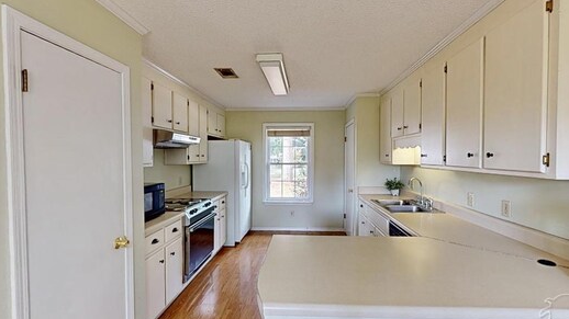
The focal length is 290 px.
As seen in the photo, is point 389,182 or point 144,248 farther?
point 389,182

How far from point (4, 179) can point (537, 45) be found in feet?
7.78

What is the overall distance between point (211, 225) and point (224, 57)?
220cm

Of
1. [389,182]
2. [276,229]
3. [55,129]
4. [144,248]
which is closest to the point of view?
[55,129]

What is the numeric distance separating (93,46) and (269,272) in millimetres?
1580

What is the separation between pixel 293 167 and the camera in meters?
5.62

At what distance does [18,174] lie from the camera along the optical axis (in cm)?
122

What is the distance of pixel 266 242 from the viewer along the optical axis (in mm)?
4888

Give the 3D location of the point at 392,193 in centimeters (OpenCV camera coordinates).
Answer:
(151, 47, 398)

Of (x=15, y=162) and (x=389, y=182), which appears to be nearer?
(x=15, y=162)

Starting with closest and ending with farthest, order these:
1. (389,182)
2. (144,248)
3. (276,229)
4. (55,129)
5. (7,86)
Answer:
1. (7,86)
2. (55,129)
3. (144,248)
4. (389,182)
5. (276,229)

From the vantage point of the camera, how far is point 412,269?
55.8 inches

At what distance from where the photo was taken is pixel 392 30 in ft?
6.87

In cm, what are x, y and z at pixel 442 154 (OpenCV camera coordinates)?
(127, -4, 229)

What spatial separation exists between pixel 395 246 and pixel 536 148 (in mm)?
885

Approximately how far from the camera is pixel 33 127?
1298 mm

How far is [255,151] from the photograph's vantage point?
18.4 feet

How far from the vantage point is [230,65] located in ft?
9.58

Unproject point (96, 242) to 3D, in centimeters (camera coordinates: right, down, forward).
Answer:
(-106, 47, 167)

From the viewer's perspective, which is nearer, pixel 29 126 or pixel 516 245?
pixel 29 126

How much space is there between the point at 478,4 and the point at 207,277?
368cm

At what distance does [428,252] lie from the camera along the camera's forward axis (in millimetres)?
1642

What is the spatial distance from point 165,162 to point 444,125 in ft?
10.6
